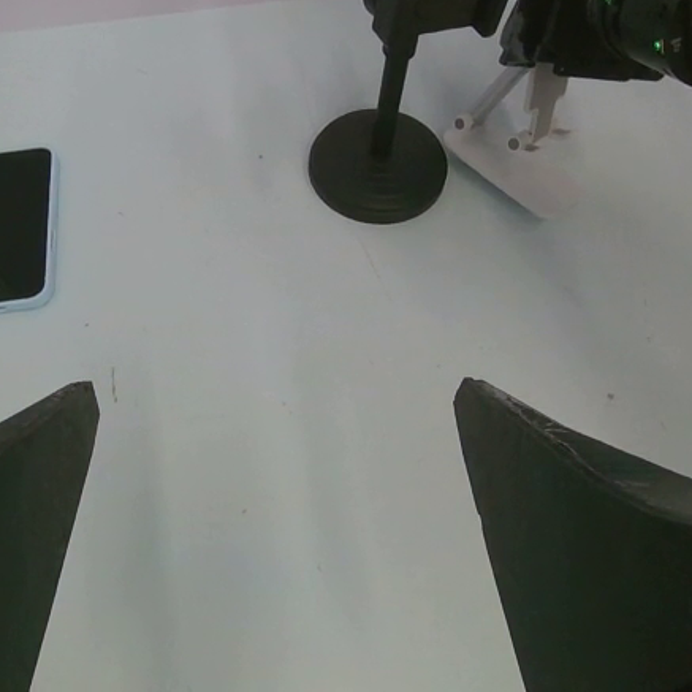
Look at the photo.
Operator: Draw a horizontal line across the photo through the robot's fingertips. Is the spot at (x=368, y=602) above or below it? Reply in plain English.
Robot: In the photo, the spot at (x=368, y=602) is below the robot's fingertips.
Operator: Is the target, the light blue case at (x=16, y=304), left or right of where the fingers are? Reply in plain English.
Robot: Should be left.
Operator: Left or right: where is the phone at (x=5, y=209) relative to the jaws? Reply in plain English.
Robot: Easy: left.
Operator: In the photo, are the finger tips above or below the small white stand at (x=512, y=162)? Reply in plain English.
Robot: In the photo, the finger tips are below the small white stand at (x=512, y=162).
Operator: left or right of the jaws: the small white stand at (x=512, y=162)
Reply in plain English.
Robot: The small white stand? right.
